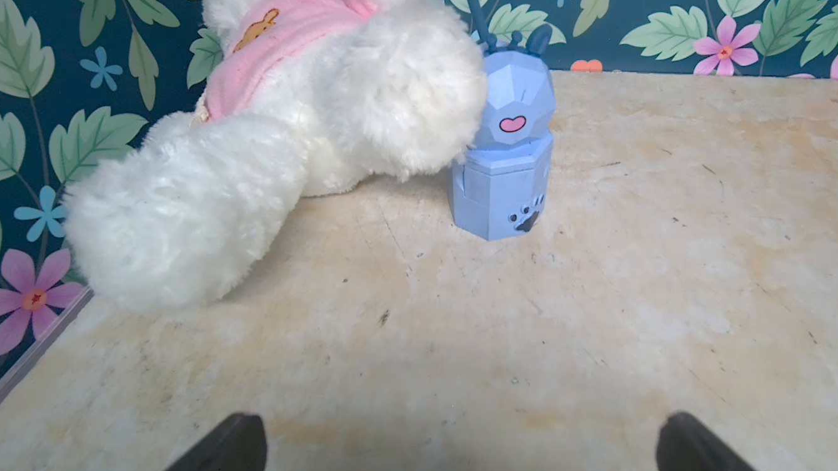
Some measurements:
Question: In a mirrored, selfie-style preview of this shot, which way from the small blue plastic figurine @ (502, 149) is the white plush toy @ (288, 125): right or left?
Answer: Right.

Question: Which way would a fan aimed from the small blue plastic figurine @ (502, 149) at the white plush toy @ (288, 125) push the air, right or left as seen by the camera?
Answer: Left.

